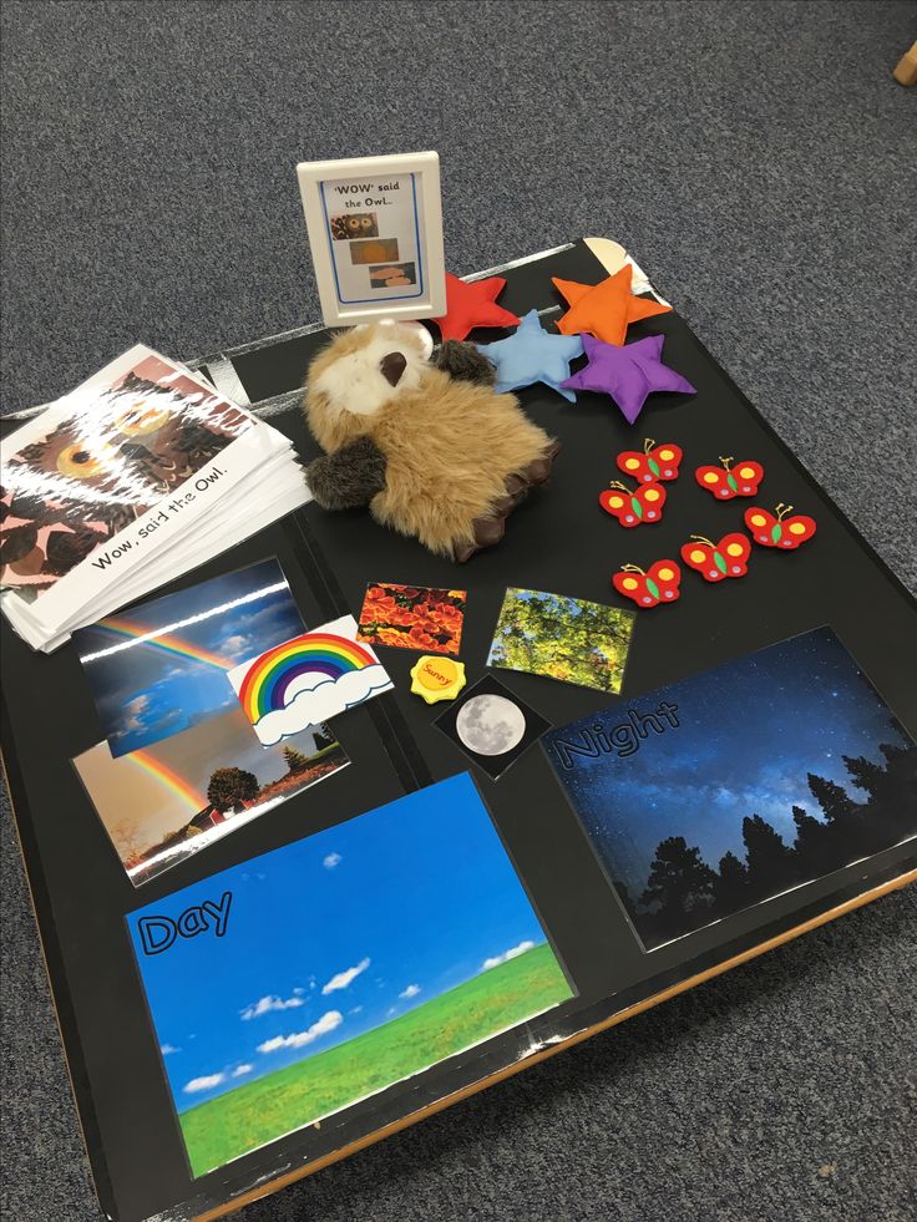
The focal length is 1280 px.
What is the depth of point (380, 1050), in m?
0.914
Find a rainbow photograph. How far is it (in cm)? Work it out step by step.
Position in the image: (198, 786)
Endpoints: (99, 816), (338, 744)
Apparent size = sqrt((338 - 99)**2 + (816 - 744)**2) = 250 px
Physical size ~ 19.7 cm
Distance from the camera = focal length * physical size / apparent size = 1280 * 19.7 / 250 = 100.9 cm
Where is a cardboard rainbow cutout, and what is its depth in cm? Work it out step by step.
Position in the image: (308, 680)
Endpoints: (242, 706), (373, 653)
Apparent size = sqrt((373 - 242)**2 + (706 - 653)**2) = 141 px
Physical size ~ 11.6 cm
Distance from the camera = focal length * physical size / apparent size = 1280 * 11.6 / 141 = 105.3 cm
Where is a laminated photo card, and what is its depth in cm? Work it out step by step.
Position in the image: (340, 968)
Endpoints: (165, 1061), (516, 875)
Apparent size = sqrt((516 - 165)**2 + (1061 - 875)**2) = 397 px
Physical size ~ 29.2 cm
Distance from the camera = focal length * physical size / apparent size = 1280 * 29.2 / 397 = 94.1 cm
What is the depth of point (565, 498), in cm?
113.4
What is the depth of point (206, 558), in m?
1.118
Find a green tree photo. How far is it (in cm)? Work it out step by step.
Position in the image: (562, 638)
Endpoints: (497, 625), (627, 652)
Apparent size = sqrt((627 - 497)**2 + (652 - 625)**2) = 133 px
Physical size ~ 11.0 cm
Distance from the camera = focal length * physical size / apparent size = 1280 * 11.0 / 133 = 105.9 cm
